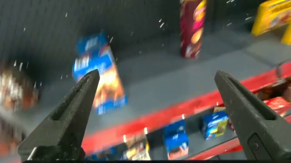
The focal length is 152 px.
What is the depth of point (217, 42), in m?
0.54
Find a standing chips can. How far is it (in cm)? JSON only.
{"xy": [193, 27], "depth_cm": 41.9}
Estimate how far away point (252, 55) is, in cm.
46.6
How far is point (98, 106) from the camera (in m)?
0.35
